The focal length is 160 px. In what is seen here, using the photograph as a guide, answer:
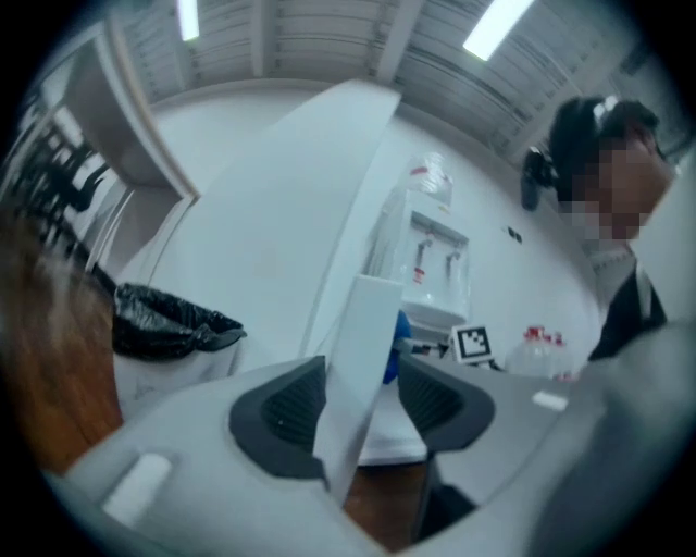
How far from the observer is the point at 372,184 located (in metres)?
0.86

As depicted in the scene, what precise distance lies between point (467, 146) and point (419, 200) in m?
1.88

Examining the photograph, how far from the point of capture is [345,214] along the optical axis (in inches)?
19.47

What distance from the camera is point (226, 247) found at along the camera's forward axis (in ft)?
1.27

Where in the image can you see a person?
(643, 314)

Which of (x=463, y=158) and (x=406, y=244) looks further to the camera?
(x=463, y=158)

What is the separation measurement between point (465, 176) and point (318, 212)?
1.43 meters

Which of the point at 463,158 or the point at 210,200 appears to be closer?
the point at 210,200

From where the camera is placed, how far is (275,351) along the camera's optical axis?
13.79 inches

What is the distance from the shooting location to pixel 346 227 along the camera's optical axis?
745 mm

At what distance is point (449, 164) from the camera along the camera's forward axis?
112.0 centimetres

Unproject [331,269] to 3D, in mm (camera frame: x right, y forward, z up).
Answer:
(-95, 678, 34)

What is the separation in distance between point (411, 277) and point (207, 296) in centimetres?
55.5

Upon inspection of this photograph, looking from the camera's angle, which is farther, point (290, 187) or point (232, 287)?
point (290, 187)

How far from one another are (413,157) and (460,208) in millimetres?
511

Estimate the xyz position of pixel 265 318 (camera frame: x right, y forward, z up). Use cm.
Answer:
(-21.3, 36.5, -9.9)

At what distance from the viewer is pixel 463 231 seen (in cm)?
50.3

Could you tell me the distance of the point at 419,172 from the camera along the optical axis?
2.119ft
